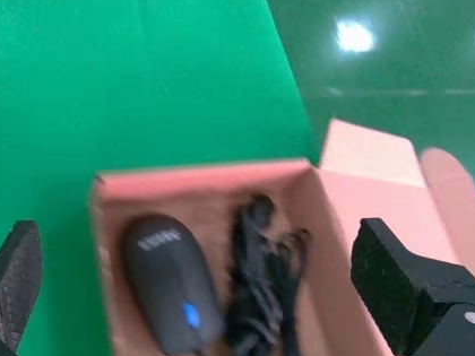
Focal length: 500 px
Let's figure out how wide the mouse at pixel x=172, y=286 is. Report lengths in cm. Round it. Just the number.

5

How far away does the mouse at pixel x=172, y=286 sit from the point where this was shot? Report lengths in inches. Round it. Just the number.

13

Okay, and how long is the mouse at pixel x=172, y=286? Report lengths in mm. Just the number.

99

